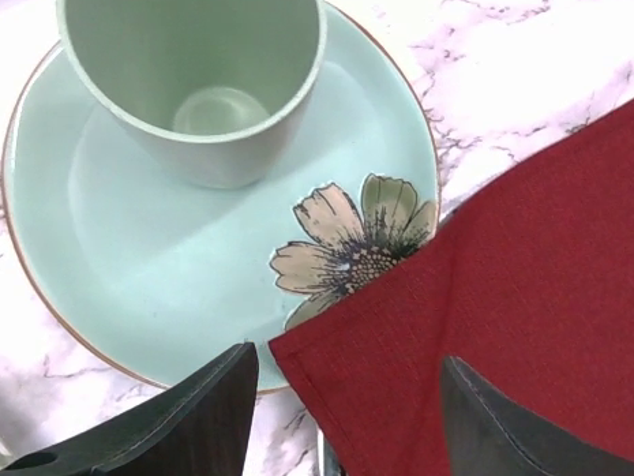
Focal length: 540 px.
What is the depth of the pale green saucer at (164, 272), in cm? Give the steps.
Actual size ≈ 19.5 cm
Edges: (14, 241), (437, 178)
Size in pixels = √((437 - 14)² + (241 - 178)²) = 428 px
Distance = focal length · actual size / size in pixels = 540 · 19.5 / 428 = 24.6 cm
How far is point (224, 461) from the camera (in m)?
0.125
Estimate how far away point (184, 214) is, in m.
0.256
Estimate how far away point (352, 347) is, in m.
0.255
